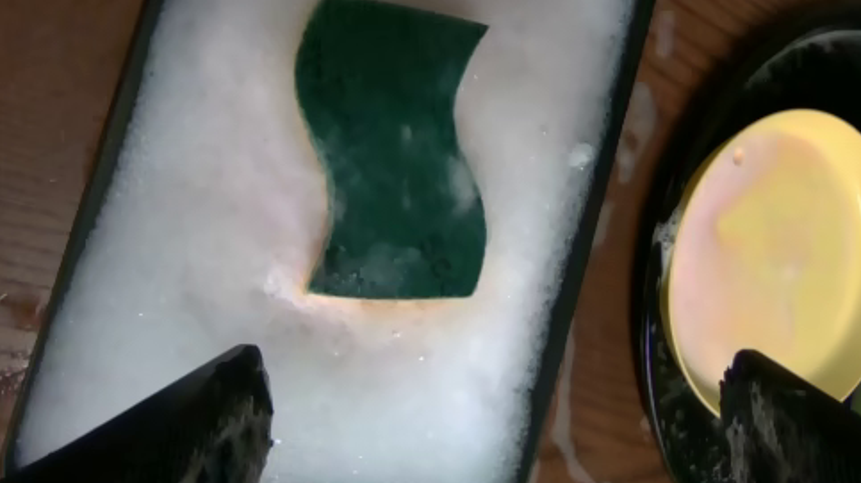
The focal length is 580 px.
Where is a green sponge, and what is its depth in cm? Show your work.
Position in the image: (382, 56)
Edges: (391, 4), (391, 298)
Size in pixels = 298 − 4 = 294 px
Physical size ≈ 11.3 cm
Distance from the camera = focal length × physical size ÷ size in pixels = 580 × 11.3 ÷ 294 = 22.3 cm
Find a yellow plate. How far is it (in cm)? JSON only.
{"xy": [787, 261], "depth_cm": 34.6}
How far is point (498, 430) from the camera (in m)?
0.246
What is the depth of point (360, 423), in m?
0.225
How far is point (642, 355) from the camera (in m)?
0.299
